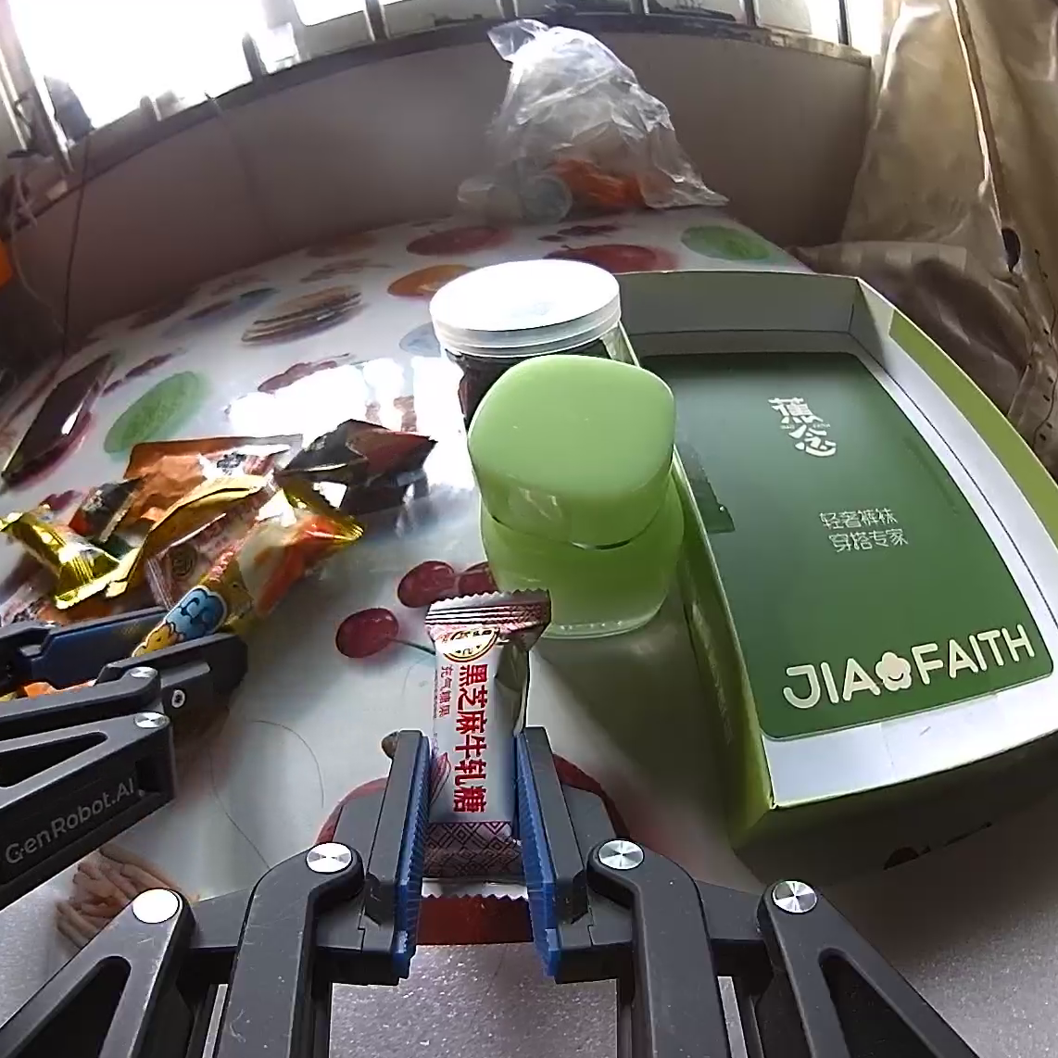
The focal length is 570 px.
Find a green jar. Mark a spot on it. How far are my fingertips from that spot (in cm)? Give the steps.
Where the fingertips would meet: at (469, 755), depth ≈ 12.9 cm
Green jar: at (573, 497), depth ≈ 11.7 cm
Forward = object depth - fingertip depth = 11.7 - 12.9 = -1.2 cm
Right of the fingertips ≈ 2.2 cm
Down from the fingertips ≈ -5.8 cm
Total distance = √(forward² + right² + down²) = √((-1.2)² + 2.2² + (-5.8)²) = 6.3 cm
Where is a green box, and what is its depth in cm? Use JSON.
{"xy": [930, 543], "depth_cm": 15.0}
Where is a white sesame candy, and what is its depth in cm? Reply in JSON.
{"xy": [472, 717], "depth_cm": 12.0}
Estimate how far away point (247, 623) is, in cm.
17.7
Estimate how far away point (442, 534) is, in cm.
20.0
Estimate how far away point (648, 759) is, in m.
0.137
